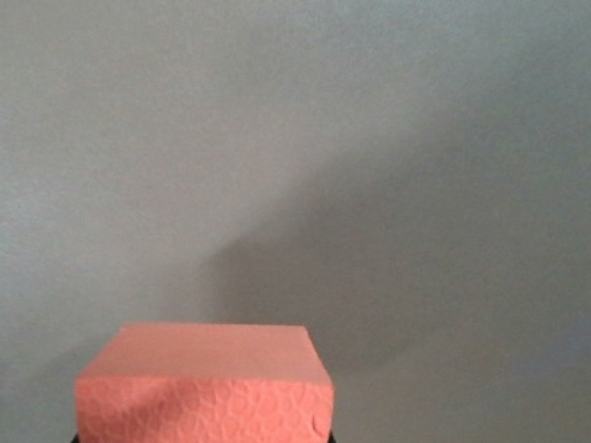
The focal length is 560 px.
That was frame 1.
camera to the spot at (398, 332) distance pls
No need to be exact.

25 cm.

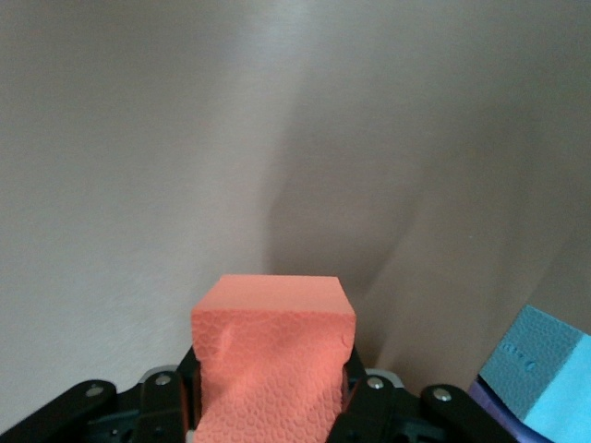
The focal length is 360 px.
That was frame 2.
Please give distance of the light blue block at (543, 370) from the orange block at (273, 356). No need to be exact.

17 cm.

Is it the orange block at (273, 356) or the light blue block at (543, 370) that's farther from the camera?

The light blue block.

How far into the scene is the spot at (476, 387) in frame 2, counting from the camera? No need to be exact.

25 cm.

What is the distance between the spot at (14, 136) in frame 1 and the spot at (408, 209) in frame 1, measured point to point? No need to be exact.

16 cm.

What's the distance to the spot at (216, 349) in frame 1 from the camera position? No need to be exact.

15 cm.

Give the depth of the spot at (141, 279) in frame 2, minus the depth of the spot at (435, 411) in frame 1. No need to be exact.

-3 cm.

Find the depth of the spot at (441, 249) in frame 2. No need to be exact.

23 cm.

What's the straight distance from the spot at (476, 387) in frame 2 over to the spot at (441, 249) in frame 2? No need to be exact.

10 cm.

